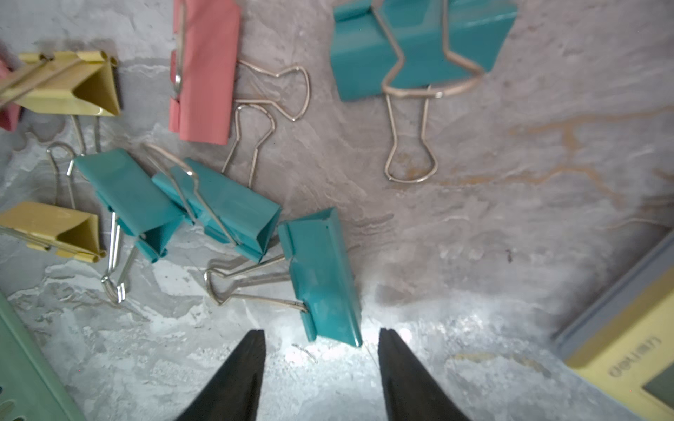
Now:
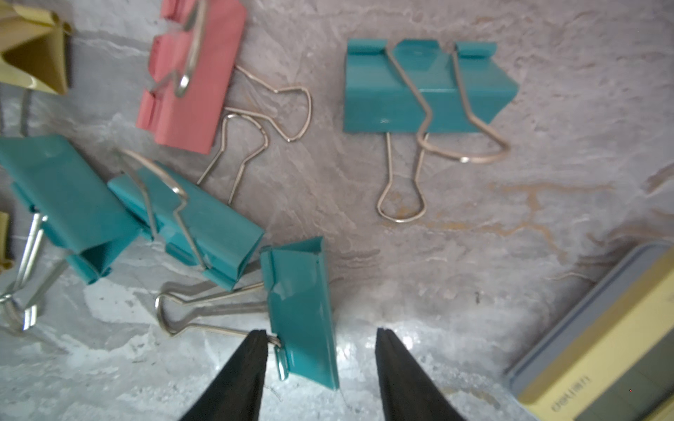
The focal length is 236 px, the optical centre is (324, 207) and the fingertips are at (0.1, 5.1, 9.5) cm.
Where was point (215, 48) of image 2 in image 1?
[217, 47]
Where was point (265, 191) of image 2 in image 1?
[279, 171]
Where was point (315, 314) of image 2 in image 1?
[333, 280]
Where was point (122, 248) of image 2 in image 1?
[171, 233]
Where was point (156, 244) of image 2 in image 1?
[198, 228]
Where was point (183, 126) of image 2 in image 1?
[200, 122]
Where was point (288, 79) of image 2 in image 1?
[285, 62]
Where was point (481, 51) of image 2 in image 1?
out of view
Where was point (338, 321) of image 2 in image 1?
[360, 287]
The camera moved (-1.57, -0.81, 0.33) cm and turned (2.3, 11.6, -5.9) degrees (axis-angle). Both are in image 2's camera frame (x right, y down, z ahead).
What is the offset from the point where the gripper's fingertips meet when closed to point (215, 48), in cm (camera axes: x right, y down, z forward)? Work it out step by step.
Same point in image 1: (217, 47)
Lens distortion: small
Corrected for the turn = (217, 47) rotated by (-2.3, -11.6, 5.9) degrees = (176, 30)
Parallax in x = 176 − 215 = -39 px
Pixels from centre = 176 − 324 = -148 px
Depth = (focal length × move right − pixels from centre × move ahead) / parallax = (236 × (-1.57) − (-148) × 0.33) / (-39) = (-370.52 − (-48.84)) / (-39) = -321.68 / (-39) = 8.2 cm
Right of the camera ≈ -3.8 cm
Down from the camera ≈ -5.2 cm
Offset = (right, down, depth) − fingertips = (-3.8, -5.2, 8.2) − (0.1, 5.1, 9.5) = (-3.9, -10.3, -1.3) cm
Is that point where the fingertips would close? no
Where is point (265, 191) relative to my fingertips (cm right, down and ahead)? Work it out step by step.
Same point in image 1: (279, 171)
Lens distortion: small
Corrected for the turn = (279, 171) rotated by (-2.3, -11.6, 5.9) degrees = (231, 172)
Parallax in x = 231 − 265 = -34 px
Pixels from centre = 231 − 324 = -93 px
Depth = (focal length × move right − pixels from centre × move ahead) / parallax = (236 × (-1.57) − (-93) × 0.33) / (-34) = (-370.52 − (-30.69)) / (-34) = -339.83 / (-34) = 10.0 cm
Right of the camera = (x − centre x) × depth / focal length = (265 − 324) × 10.0 / 236 = -2.5 cm
Down from the camera = (y − centre y) × depth / focal length = (191 − 207) × 10.0 / 236 = -0.7 cm
Offset = (right, down, depth) − fingertips = (-2.5, -0.7, 10.0) − (0.1, 5.1, 9.5) = (-2.6, -5.8, 0.5) cm
Is that point where the fingertips would close? no
